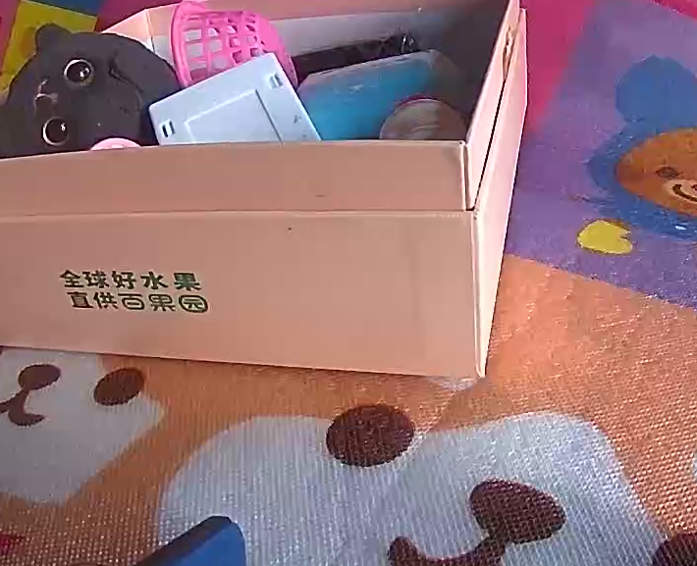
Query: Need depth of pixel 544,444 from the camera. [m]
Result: Roughly 0.172 m
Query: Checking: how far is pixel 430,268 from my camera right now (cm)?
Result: Roughly 17.8 cm
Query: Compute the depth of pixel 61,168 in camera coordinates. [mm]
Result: Roughly 190 mm
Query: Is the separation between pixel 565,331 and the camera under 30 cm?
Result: Yep
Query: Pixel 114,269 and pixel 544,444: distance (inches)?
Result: Roughly 5.0 in
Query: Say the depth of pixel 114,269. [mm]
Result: Roughly 202 mm
